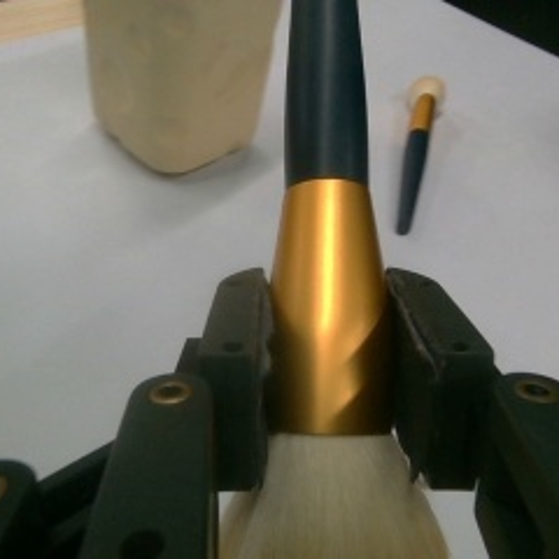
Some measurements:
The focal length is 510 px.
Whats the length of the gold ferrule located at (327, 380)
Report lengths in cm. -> It comes to about 4.0 centimeters.
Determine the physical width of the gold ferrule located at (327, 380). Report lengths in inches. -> I'd say 0.7 inches.
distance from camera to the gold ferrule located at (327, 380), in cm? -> That's 7.8 centimeters.
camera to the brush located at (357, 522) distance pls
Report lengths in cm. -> I'd say 7.0 centimeters.
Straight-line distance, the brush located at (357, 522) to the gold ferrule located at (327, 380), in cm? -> approx 2.0 centimeters
